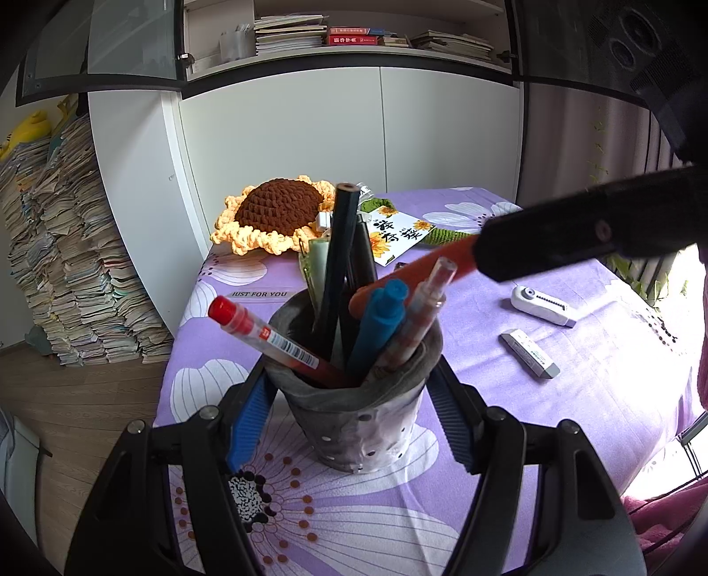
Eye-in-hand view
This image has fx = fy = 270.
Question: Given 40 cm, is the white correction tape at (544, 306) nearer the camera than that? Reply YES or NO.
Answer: YES

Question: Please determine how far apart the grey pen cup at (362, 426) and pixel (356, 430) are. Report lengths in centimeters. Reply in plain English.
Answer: Close to 0.4 cm.

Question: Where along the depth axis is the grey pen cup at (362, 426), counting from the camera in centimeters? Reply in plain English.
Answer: 9.0 cm.

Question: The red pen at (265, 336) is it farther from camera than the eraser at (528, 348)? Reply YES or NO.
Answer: NO

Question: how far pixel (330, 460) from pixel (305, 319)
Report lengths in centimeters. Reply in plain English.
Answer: Best guess: 8.1 cm.

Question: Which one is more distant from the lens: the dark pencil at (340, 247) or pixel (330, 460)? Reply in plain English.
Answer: Pixel (330, 460), it's more distant.

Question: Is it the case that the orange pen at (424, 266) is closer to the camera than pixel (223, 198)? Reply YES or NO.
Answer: YES

